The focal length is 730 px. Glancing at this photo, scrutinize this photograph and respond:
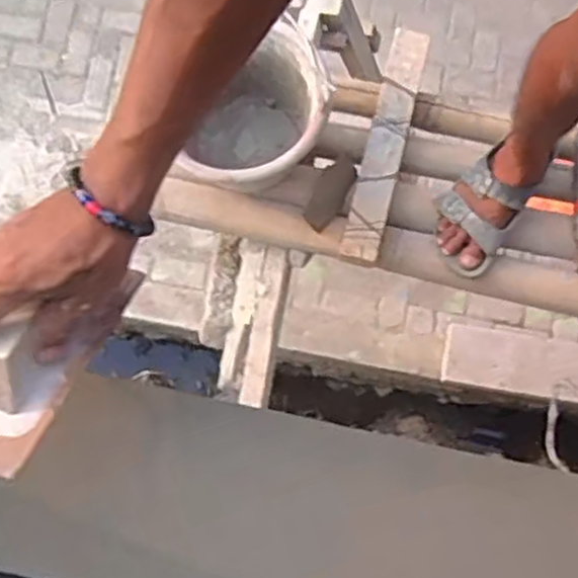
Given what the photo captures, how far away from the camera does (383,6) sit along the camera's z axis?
2600 mm

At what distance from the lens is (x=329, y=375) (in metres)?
2.561

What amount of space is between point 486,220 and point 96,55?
194.5 cm

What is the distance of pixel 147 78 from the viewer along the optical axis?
402 mm

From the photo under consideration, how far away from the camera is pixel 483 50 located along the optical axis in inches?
98.78

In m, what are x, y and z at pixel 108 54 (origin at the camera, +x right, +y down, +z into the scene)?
(-0.629, -0.826, 2.561)

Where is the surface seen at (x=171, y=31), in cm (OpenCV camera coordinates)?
(-6.2, -13.7, 38.8)

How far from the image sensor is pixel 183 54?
0.389 metres

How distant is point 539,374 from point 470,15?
1259mm

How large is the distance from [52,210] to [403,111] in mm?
722

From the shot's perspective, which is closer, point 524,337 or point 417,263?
point 417,263

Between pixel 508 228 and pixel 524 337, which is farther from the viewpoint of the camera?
pixel 524 337

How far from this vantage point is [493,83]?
8.200 feet

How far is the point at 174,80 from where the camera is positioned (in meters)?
0.398

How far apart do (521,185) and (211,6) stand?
2.360 ft

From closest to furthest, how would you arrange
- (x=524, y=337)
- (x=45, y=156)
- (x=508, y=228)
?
(x=508, y=228) → (x=524, y=337) → (x=45, y=156)

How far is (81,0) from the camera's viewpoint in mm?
2565

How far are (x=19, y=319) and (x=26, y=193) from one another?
2.159 metres

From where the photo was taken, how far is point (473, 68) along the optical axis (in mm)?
2501

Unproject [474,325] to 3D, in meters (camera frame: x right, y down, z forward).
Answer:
(0.582, 0.111, 2.272)

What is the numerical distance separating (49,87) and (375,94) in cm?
180.5

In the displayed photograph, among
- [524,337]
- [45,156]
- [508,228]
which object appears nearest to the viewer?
[508,228]

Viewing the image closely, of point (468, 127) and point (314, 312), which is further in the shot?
point (314, 312)
